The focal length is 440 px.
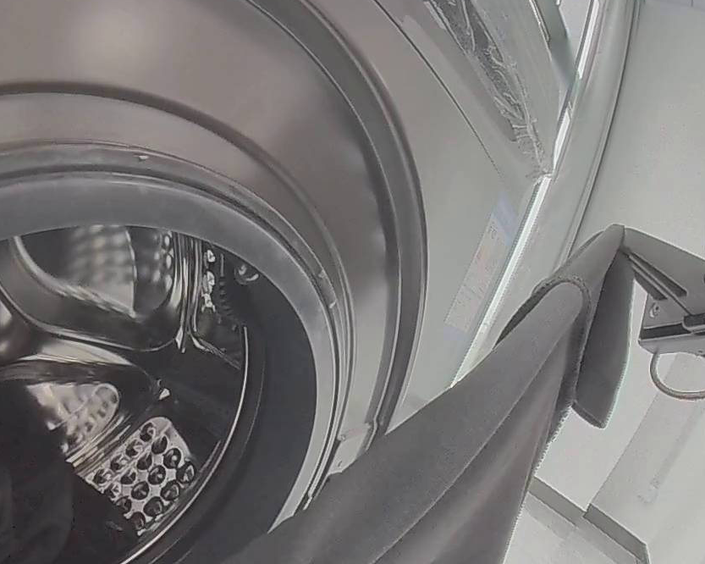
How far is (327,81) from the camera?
0.170m

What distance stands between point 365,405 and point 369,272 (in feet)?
0.340

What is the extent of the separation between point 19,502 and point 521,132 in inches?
17.14

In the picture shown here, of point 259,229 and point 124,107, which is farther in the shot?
point 259,229

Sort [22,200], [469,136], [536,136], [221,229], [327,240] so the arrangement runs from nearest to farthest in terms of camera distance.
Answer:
[22,200]
[221,229]
[327,240]
[469,136]
[536,136]

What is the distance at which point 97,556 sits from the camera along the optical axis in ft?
0.811

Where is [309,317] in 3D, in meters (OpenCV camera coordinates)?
(-0.020, 0.016, 0.210)

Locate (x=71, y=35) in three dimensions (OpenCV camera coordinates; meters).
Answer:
(-0.065, -0.069, 0.097)

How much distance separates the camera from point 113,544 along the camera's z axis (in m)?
0.262

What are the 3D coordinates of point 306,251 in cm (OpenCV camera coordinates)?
(-1.9, -1.3, 19.5)

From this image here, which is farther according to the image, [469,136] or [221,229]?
[469,136]

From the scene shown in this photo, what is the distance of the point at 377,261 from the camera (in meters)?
0.239

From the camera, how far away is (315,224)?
0.196 m

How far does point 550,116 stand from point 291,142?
10.42 inches

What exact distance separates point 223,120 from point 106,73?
0.043m

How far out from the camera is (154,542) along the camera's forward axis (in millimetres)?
277

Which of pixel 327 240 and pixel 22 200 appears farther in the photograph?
pixel 327 240

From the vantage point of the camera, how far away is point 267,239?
0.174m

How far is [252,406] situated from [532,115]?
0.894ft

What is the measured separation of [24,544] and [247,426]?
19.3 cm

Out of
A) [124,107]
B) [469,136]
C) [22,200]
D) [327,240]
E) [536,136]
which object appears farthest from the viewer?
[536,136]

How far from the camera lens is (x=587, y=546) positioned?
187.8 cm

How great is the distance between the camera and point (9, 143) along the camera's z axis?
9.2 cm
